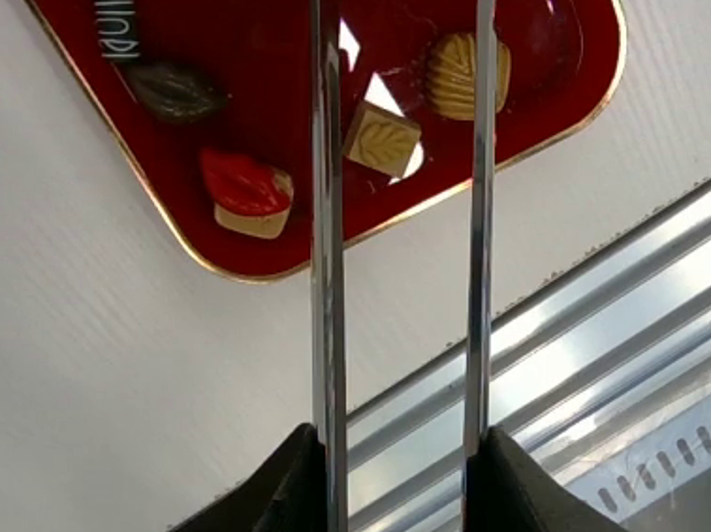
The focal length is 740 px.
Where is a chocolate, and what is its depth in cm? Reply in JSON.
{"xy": [177, 94], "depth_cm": 23.8}
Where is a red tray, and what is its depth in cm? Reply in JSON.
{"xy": [219, 0], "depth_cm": 23.8}
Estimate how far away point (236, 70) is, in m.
0.248
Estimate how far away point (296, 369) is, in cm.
30.1
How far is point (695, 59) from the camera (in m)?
0.274
